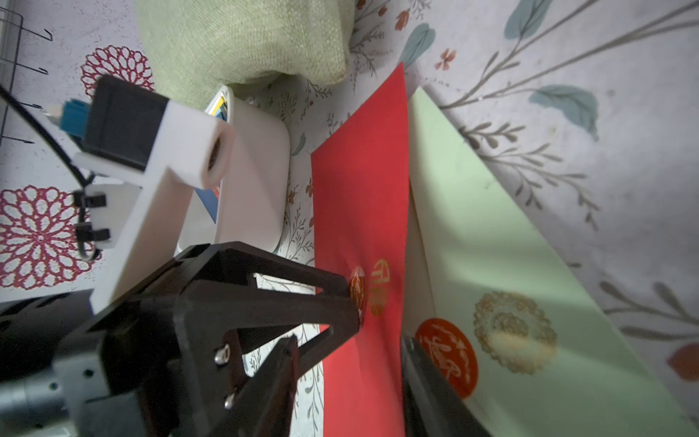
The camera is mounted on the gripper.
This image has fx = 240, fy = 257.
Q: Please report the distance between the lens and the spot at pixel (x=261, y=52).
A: around 154 millimeters
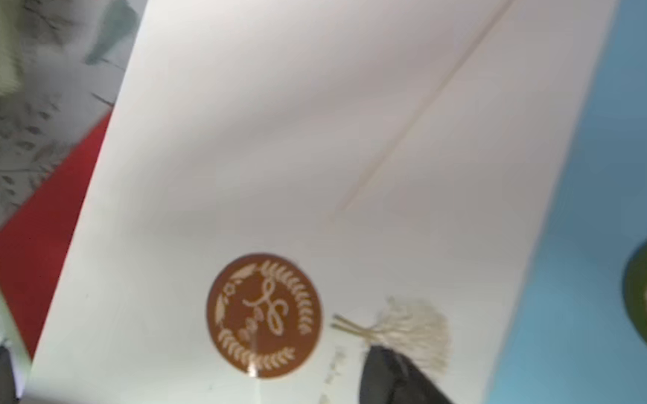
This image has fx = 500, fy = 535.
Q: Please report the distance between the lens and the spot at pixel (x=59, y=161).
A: around 202 millimeters
